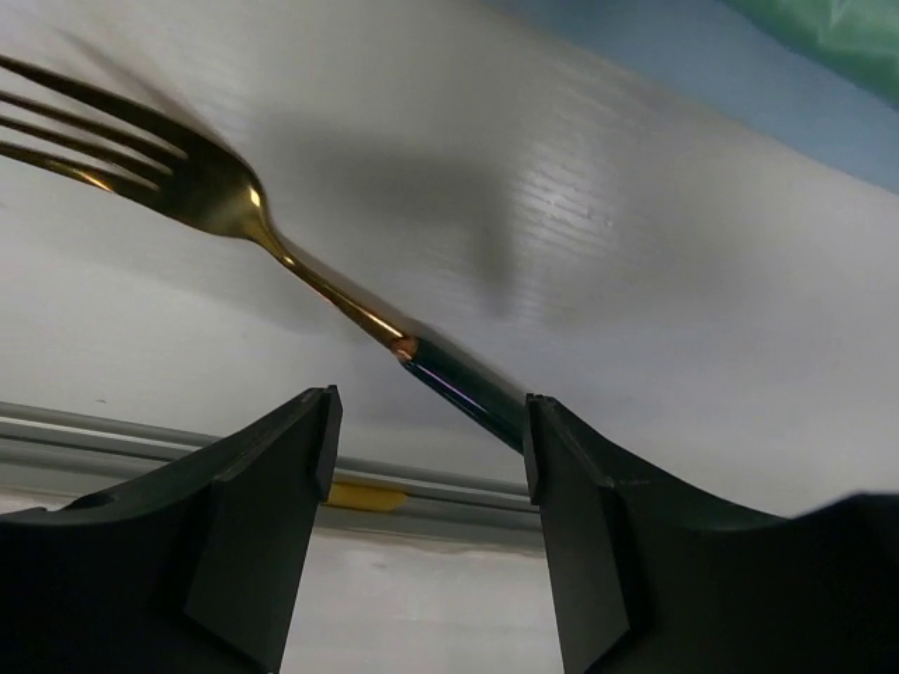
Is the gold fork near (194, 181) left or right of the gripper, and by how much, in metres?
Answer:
left by 0.052 metres
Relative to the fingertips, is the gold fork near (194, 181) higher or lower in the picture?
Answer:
higher
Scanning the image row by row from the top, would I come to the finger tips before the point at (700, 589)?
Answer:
yes
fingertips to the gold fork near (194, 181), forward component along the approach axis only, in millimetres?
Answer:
24 millimetres
